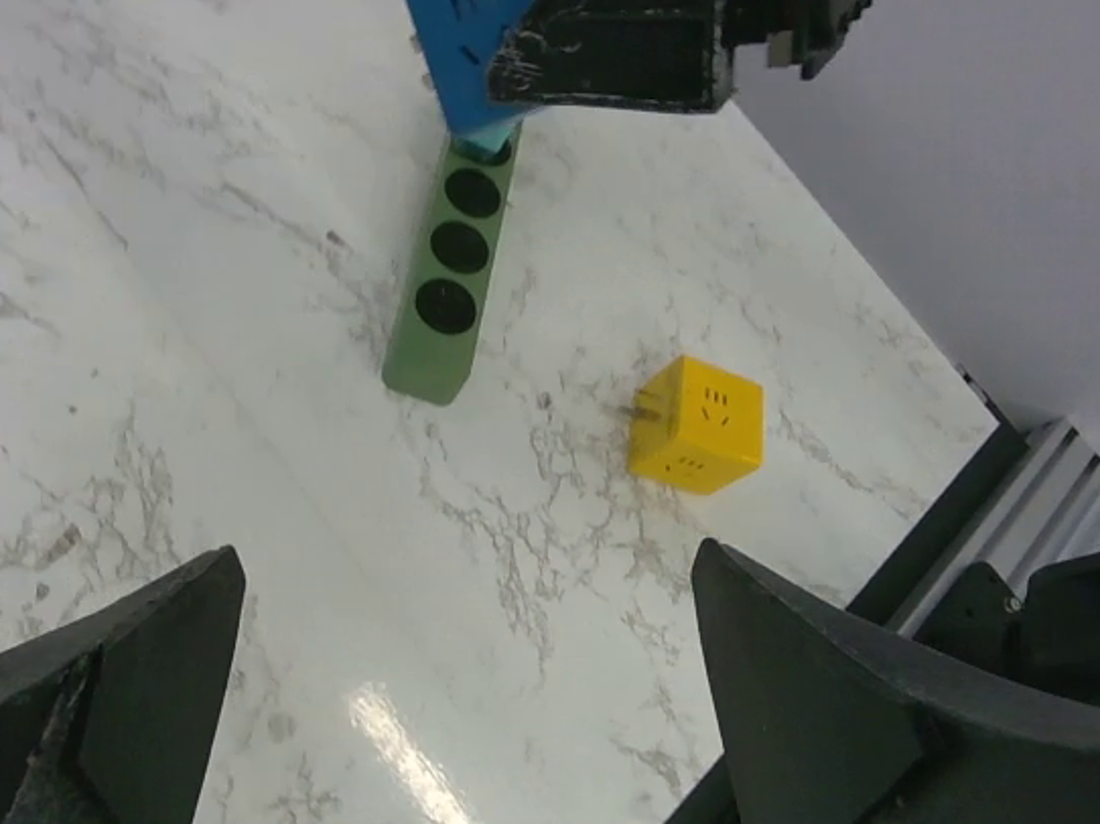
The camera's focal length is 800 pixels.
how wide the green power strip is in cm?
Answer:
4.6
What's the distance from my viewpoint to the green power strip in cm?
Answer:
45.7
